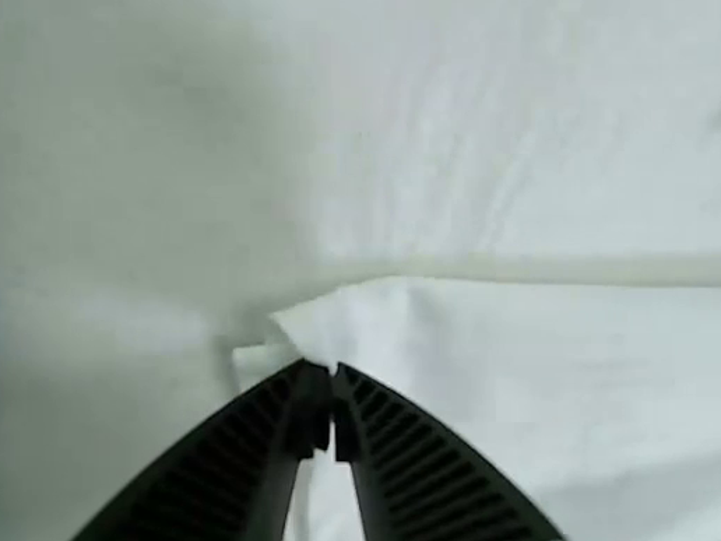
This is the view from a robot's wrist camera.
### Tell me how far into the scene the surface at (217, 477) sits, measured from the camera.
Approx. 3.7 in

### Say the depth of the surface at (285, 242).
Approx. 4.7 in

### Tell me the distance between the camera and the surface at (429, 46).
Approx. 4.1 in

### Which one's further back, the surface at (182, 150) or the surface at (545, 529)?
The surface at (182, 150)

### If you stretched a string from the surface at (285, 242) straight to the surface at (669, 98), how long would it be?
Approx. 2.8 in

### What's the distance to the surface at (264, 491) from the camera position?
Approx. 3.8 in

